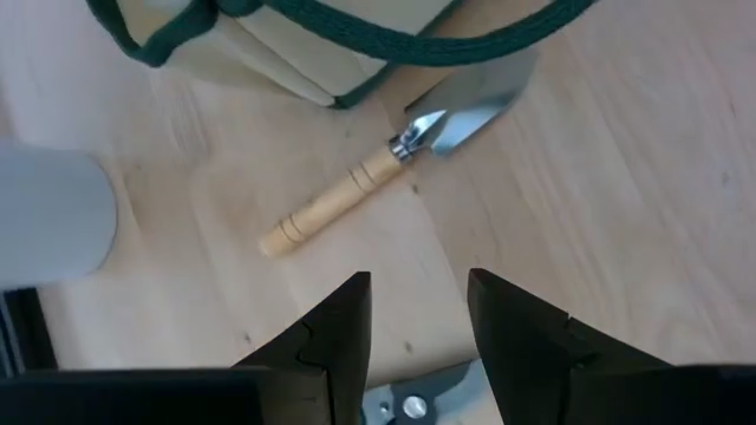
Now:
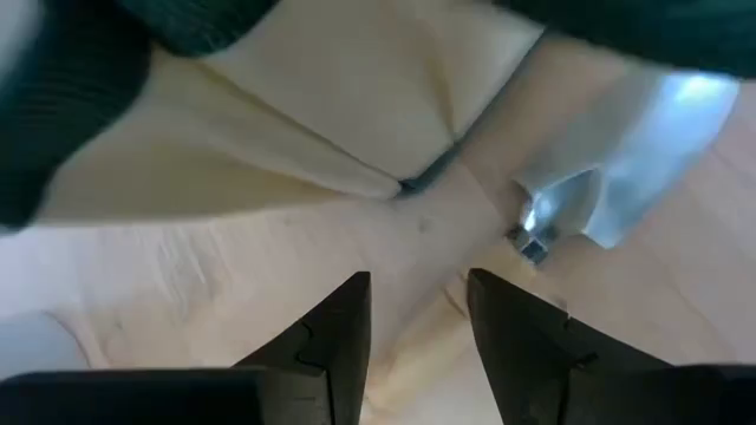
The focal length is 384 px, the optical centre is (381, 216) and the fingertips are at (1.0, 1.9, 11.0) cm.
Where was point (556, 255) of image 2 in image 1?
[415, 158]
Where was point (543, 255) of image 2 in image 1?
[406, 156]
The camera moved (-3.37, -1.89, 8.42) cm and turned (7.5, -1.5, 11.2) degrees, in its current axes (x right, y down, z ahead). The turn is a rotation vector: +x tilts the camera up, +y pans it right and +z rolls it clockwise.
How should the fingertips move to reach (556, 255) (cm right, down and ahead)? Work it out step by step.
In image 1: (415, 158)
Lens distortion: small
With the camera's turn undone = (415, 158) rotated by (-7.5, 1.5, -11.2) degrees = (418, 202)
Disparity in x = 418 - 556 = -138 px
Pixels from centre = 418 - 381 = 37 px
Depth = (focal length · move right - pixels from centre · move ahead) / disparity = (384 · (-3.37) - 37 · 8.42) / (-138) = (-1294.08 - 311.54) / (-138) = -1605.62 / (-138) = 11.6 cm
Right of the camera = (x - centre x) · depth / focal length = (556 - 381) · 11.6 / 384 = 5.3 cm
Down from the camera = (y - centre y) · depth / focal length = (255 - 216) · 11.6 / 384 = 1.2 cm
From the fingertips = (right, down, depth) - fingertips = (5.3, 1.2, 11.6) - (1.0, 1.9, 11.0) = (4.3, -0.7, 0.6) cm
Between the fingers? maybe
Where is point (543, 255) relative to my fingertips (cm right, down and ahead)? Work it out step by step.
In image 1: (406, 156)
Lens distortion: small
With the camera's turn undone = (406, 156) rotated by (-7.5, 1.5, -11.2) degrees = (409, 202)
Disparity in x = 409 - 543 = -134 px
Pixels from centre = 409 - 381 = 28 px
Depth = (focal length · move right - pixels from centre · move ahead) / disparity = (384 · (-3.37) - 28 · 8.42) / (-134) = (-1294.08 - 235.76) / (-134) = -1529.84 / (-134) = 11.4 cm
Right of the camera = (x - centre x) · depth / focal length = (543 - 381) · 11.4 / 384 = 4.8 cm
Down from the camera = (y - centre y) · depth / focal length = (255 - 216) · 11.4 / 384 = 1.2 cm
From the fingertips = (right, down, depth) - fingertips = (4.8, 1.2, 11.4) - (1.0, 1.9, 11.0) = (3.8, -0.7, 0.4) cm
Between the fingers? maybe
